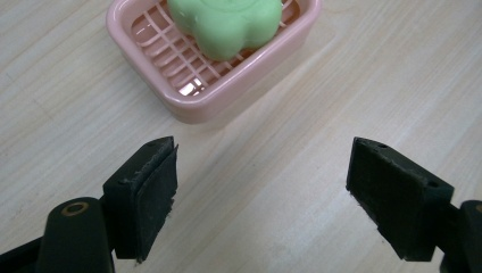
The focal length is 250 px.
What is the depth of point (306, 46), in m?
0.187
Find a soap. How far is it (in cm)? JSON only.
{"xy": [226, 22], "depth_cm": 12.8}
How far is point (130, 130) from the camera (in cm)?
16.4
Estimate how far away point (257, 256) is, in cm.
16.0
